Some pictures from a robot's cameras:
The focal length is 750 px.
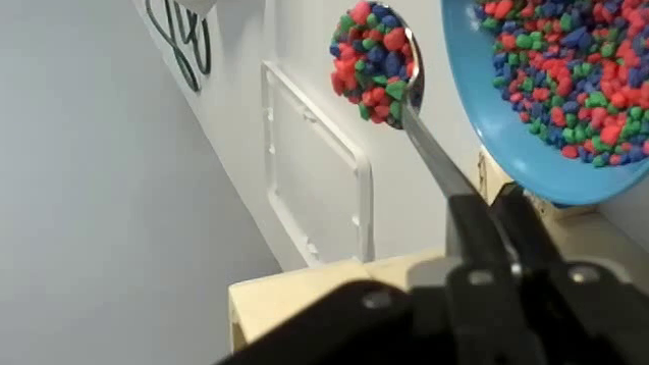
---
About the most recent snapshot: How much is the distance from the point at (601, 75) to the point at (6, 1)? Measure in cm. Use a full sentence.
The Euclidean distance from the point at (601, 75) to the point at (6, 1) measures 239 cm.
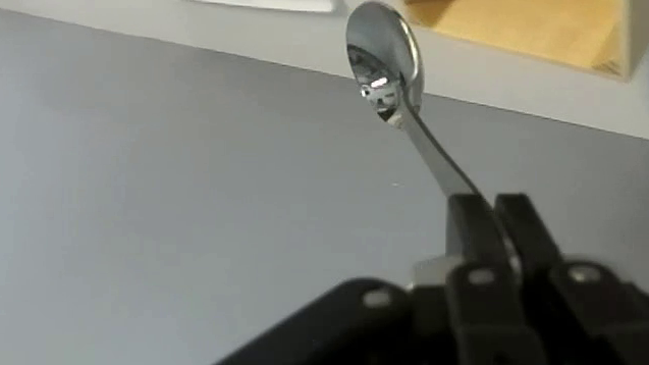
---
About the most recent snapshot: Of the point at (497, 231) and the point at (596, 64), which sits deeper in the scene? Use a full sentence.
Of the point at (497, 231) and the point at (596, 64), the more distant from the viewpoint is the point at (596, 64).
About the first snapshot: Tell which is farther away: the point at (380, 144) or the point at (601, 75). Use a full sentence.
Of the point at (380, 144) and the point at (601, 75), the one sitting further away is the point at (380, 144).
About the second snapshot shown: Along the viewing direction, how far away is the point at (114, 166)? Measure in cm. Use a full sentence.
The camera sees the point at (114, 166) at a depth of 107 cm.
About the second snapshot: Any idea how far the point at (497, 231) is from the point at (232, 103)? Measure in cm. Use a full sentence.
The actual distance between the point at (497, 231) and the point at (232, 103) is close to 92 cm.
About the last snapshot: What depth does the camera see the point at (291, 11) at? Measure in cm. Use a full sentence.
In camera coordinates, the point at (291, 11) has a depth of 92 cm.
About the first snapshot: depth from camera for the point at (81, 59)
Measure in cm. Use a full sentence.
The camera is separated from the point at (81, 59) by 194 cm.
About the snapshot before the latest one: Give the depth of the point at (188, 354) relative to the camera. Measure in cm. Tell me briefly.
The point at (188, 354) is at a depth of 98 cm.
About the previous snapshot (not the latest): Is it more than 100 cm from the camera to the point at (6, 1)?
yes
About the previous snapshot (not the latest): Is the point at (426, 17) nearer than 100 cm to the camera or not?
yes
